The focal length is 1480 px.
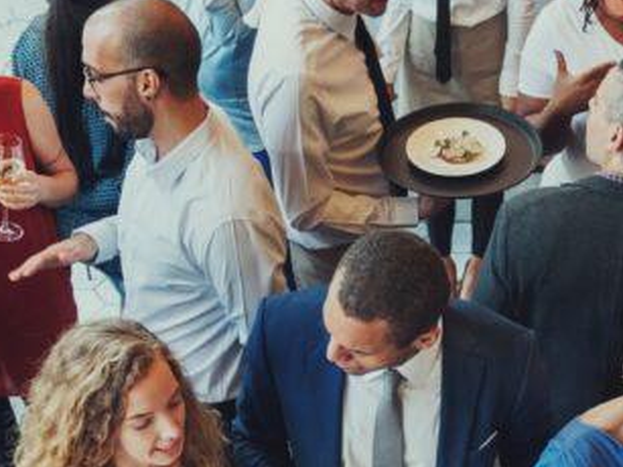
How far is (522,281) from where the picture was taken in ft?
9.73

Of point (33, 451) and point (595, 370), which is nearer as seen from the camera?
point (33, 451)

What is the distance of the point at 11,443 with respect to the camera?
11.3ft

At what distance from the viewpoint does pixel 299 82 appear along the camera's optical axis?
334 cm

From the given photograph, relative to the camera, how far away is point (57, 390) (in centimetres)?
241

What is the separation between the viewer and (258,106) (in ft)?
11.3

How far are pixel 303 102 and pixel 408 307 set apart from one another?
1.01 m

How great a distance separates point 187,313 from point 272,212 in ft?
1.03

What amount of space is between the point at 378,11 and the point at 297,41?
208 millimetres

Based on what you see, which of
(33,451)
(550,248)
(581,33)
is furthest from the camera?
(581,33)

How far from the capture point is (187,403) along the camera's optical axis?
8.26 feet

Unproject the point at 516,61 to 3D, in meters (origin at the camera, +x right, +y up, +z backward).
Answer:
(0.59, 0.49, -4.26)

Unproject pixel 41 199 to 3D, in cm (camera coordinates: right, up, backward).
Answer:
(-60, 7, -325)

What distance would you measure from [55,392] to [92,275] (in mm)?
2644

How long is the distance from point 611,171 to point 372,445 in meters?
0.72

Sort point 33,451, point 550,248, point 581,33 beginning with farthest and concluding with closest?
point 581,33 → point 550,248 → point 33,451

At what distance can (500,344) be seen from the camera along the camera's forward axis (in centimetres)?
268

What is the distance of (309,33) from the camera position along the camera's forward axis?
3.36 metres

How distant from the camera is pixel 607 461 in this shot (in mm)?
2554

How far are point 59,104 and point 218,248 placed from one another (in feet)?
2.67

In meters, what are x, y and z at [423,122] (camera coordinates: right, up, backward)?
(0.28, 0.28, -3.72)

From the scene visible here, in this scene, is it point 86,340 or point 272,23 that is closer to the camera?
point 86,340

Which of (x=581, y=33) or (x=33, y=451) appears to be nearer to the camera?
(x=33, y=451)
